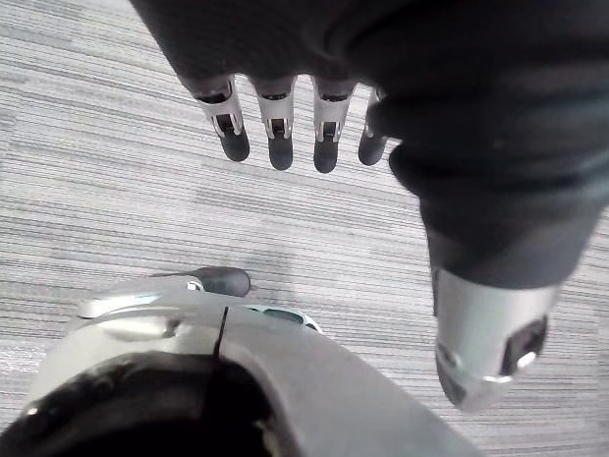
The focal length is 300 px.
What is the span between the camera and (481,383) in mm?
83

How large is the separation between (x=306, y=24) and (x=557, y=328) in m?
1.002

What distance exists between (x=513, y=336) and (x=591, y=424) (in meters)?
1.104

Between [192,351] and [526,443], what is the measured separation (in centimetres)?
92.8

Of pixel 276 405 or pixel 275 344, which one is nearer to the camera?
pixel 276 405

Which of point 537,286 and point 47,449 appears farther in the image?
point 47,449

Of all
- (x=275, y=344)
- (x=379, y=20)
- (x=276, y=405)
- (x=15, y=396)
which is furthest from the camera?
(x=15, y=396)

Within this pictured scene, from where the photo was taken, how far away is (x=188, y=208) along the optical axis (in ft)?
1.896

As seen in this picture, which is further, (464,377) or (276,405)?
(276,405)

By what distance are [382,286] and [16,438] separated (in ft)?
2.029

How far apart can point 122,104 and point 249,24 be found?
2.064 ft

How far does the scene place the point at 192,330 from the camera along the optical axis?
16.4cm

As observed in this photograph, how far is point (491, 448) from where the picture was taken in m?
0.667

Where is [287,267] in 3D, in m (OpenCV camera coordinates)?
(-0.035, 0.082, 0.612)

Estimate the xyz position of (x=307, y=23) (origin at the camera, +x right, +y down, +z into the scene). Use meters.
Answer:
(0.001, -0.042, 0.063)

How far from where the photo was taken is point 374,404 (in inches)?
4.61

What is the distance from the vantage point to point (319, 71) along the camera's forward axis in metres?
0.086

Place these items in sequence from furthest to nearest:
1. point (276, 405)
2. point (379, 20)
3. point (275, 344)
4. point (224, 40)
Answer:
point (275, 344) > point (276, 405) > point (224, 40) > point (379, 20)

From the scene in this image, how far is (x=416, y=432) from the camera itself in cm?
10.9

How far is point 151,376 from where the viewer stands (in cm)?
13.7

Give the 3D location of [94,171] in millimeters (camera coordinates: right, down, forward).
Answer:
(-375, -102, 549)

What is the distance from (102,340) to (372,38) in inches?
7.73

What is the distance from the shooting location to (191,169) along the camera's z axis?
58.8cm
